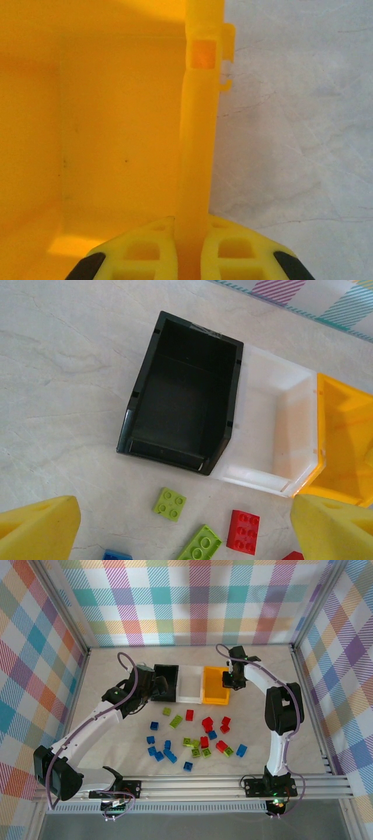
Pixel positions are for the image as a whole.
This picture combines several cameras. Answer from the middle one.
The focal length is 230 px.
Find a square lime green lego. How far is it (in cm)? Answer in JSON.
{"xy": [170, 503], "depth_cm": 28.0}
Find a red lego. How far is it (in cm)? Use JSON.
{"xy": [244, 531], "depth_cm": 29.3}
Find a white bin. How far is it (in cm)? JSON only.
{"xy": [274, 426], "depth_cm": 37.9}
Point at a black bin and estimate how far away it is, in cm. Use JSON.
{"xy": [184, 397], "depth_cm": 34.6}
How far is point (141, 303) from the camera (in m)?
0.382
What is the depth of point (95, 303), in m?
0.357
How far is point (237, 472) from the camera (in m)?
0.290
